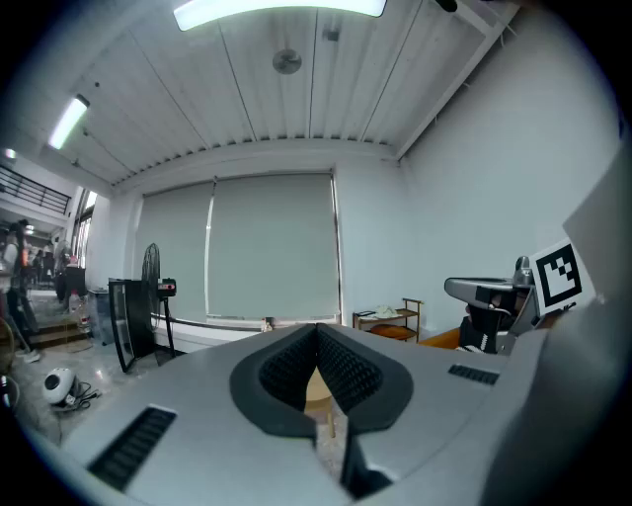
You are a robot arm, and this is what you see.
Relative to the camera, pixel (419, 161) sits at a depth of 69.8 in.
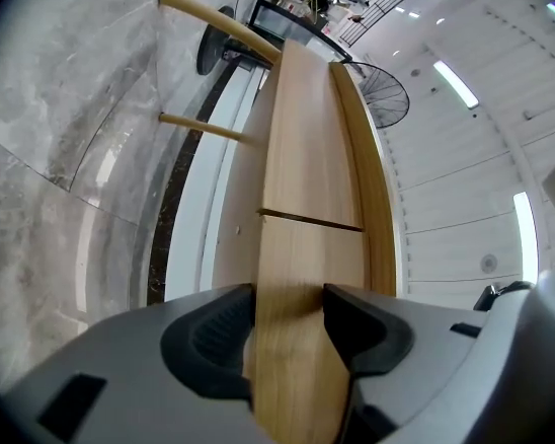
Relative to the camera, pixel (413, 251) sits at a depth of 76.1 in.
